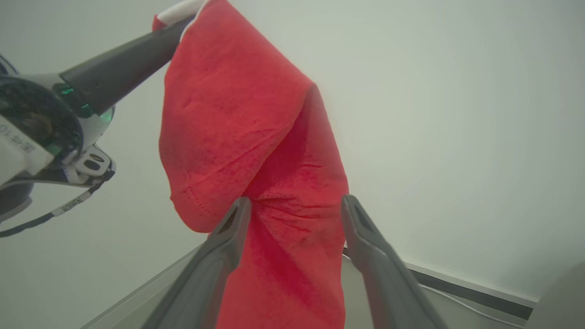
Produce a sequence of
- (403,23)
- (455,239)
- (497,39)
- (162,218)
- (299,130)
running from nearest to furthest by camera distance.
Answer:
(299,130), (497,39), (403,23), (455,239), (162,218)

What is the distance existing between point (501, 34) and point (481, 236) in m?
0.436

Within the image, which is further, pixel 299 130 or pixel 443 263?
pixel 443 263

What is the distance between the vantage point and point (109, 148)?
2.043ft

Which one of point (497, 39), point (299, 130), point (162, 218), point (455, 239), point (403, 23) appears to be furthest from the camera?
point (162, 218)

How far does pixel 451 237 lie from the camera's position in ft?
1.887

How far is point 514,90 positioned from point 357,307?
643 mm

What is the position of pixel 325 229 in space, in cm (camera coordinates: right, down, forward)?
(2.2, 3.1, 14.1)

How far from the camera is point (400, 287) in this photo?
2.53 inches

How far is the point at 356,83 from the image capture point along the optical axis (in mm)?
565

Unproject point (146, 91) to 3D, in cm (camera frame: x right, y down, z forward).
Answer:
(-43.5, -26.6, 66.6)

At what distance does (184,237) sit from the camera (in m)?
0.846

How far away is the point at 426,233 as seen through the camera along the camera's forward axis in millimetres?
613

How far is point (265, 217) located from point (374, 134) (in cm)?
52.7

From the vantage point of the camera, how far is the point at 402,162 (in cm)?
57.6

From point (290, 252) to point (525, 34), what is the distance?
54.4 centimetres

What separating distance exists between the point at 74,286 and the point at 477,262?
1.102m

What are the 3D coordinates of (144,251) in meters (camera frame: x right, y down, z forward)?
(-0.490, 0.237, 0.739)

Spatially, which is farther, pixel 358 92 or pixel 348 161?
pixel 348 161

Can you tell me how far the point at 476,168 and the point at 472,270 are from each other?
0.293 metres

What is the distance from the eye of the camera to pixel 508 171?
44.7 centimetres

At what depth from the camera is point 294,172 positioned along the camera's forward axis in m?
0.139

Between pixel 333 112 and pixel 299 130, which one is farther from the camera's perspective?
pixel 333 112
